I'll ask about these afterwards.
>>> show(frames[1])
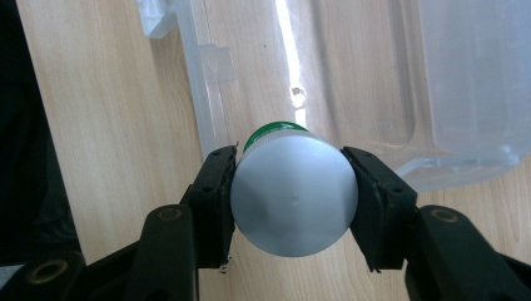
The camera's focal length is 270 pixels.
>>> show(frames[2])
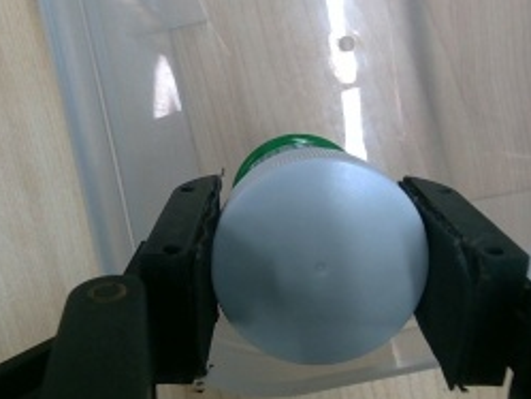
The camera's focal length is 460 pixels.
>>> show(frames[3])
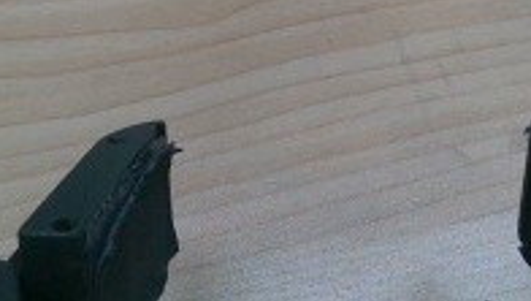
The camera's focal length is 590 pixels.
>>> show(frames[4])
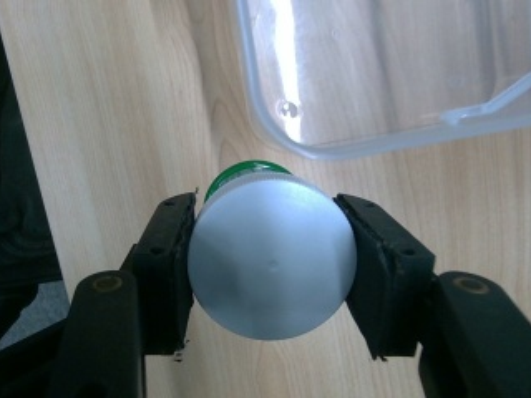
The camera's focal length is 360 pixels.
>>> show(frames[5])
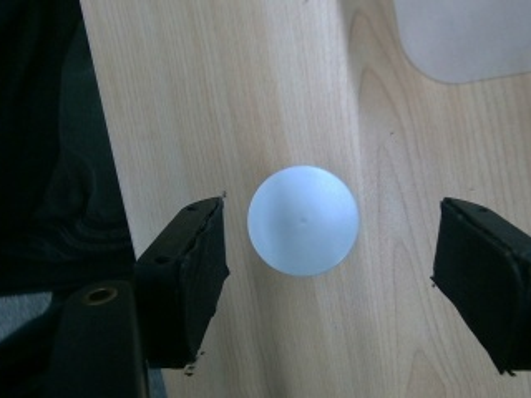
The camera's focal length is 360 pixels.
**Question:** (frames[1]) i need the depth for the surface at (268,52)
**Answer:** ~24.0 cm

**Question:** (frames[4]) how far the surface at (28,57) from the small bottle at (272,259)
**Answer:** ~24.3 cm

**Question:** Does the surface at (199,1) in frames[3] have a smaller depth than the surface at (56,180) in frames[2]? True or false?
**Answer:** true

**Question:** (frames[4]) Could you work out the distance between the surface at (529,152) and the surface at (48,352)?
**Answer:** ~31.6 cm

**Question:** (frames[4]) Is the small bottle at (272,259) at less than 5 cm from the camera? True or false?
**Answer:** false

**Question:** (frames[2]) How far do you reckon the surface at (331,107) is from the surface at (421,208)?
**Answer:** ~10.0 cm

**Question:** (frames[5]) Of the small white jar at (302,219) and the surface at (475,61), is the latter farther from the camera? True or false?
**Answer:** true

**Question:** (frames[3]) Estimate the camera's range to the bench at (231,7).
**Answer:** ~16.1 cm

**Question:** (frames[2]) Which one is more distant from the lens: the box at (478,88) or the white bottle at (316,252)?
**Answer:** the box

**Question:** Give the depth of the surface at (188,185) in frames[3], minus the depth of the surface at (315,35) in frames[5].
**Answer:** -4.2 cm

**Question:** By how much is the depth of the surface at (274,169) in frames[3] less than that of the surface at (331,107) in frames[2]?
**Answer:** 4.7 cm

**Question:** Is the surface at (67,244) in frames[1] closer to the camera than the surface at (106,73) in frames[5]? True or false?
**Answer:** false

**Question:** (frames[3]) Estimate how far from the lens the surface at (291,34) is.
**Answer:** ~15.6 cm

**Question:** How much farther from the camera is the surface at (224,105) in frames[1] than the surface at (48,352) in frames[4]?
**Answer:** 18.0 cm

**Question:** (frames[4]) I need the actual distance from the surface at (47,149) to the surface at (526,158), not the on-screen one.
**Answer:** ~33.9 cm

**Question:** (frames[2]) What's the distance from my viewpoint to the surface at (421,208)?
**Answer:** ~9.1 cm

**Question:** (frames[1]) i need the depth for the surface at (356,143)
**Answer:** ~25.2 cm

